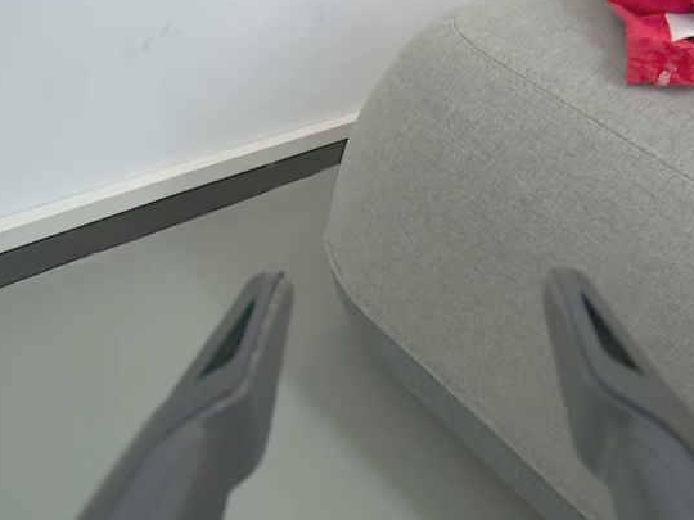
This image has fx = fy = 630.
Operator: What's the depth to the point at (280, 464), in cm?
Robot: roughly 50.6 cm
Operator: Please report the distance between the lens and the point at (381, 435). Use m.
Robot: roughly 0.539 m
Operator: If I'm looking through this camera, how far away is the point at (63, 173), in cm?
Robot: roughly 54.8 cm
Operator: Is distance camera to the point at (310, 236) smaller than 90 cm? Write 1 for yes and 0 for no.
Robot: 1
